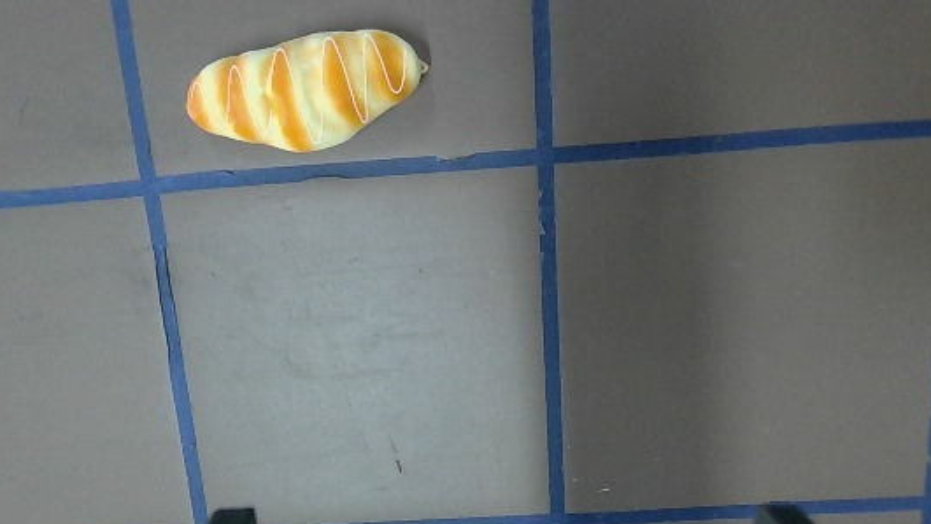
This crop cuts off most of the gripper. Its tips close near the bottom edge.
[INFO] the toy bread loaf at column 298, row 95 lateral position vs fingertips (inches; positive means left): +4
[INFO] Up/down to aim the fingers at the toy bread loaf at column 298, row 95 (camera frame): up
